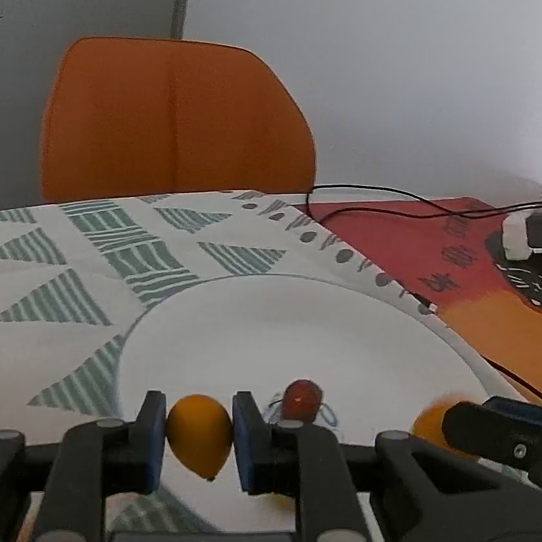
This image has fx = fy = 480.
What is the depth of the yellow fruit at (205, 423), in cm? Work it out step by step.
True size: about 2.1 cm
Edges: (181, 462), (218, 402)
Apparent size = sqrt((218 - 181)^2 + (462 - 402)^2) = 70 px
Depth = focal length * true size / apparent size = 480 * 2.1 / 70 = 14.4 cm
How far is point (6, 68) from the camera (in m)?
1.360
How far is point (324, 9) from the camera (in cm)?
101.5
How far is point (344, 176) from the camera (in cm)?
110.2
